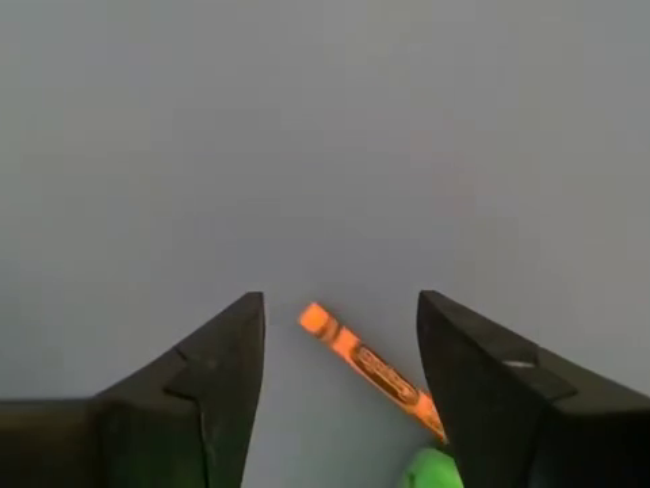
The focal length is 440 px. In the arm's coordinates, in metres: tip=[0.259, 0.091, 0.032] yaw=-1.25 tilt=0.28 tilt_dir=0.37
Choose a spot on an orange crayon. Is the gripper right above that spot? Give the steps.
Orange crayon: pixel (336, 336)
Where the gripper would land: (333, 287)
Gap right in the image: about 0.001 m
Gap up in the image: about -0.017 m
Image right, in the arm's axes = (cos(yaw), sin(yaw)) = (cos(-1.25), sin(-1.25)) = (0.315, -0.949)
Image up, in the arm's axes = (-sin(yaw), cos(yaw)) = (0.949, 0.315)
Move = gap right * image right + gap up * image up = 0.001 * (0.315, -0.949) + (-0.017) * (0.949, 0.315) = (-0.016, -0.006) m
New position = tip + move = (0.259, 0.091) + (-0.016, -0.006) = (0.243, 0.085) m
Length of the move = sqrt((-0.016)^2 + (-0.006)^2) = 0.017 m
Lined up (within 0.02 m)? 0.017 < 0.02, so yes
